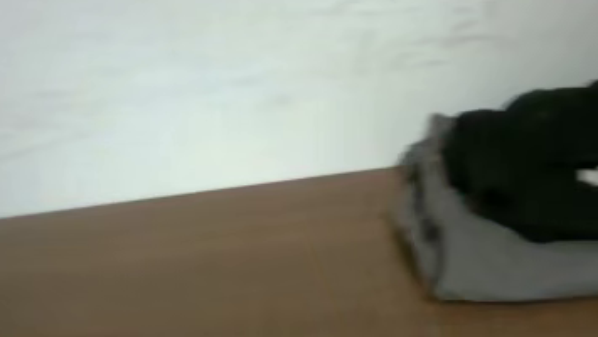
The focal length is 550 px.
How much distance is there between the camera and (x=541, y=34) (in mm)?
559

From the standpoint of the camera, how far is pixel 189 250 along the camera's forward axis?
54.1 cm

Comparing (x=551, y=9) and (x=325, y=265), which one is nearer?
(x=325, y=265)

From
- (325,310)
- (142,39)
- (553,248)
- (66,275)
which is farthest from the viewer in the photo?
(142,39)

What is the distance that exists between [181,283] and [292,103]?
0.24 m

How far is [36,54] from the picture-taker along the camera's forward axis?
1.989ft

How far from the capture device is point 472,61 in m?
0.58

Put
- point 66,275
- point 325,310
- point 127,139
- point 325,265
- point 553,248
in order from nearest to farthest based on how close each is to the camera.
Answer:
point 553,248
point 325,310
point 325,265
point 66,275
point 127,139

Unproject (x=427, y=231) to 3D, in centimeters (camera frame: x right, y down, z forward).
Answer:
(10.4, 5.2, 44.2)

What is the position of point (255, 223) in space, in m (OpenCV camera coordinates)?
(-0.045, 0.057, 0.565)

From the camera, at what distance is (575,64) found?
569 millimetres

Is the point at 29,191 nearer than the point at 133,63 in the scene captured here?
No

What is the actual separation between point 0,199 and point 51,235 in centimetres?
11.9

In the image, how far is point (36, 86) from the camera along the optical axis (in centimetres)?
62.3

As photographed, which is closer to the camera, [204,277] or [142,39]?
[204,277]

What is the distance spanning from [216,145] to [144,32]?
145mm

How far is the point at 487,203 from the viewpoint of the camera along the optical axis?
0.41m

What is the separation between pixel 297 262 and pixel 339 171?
0.18m

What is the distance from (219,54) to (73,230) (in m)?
0.27

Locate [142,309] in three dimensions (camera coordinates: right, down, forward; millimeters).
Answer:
(-134, 121, 461)

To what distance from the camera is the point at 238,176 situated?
0.65m

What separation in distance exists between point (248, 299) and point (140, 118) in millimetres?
281

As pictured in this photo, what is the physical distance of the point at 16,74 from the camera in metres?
0.62
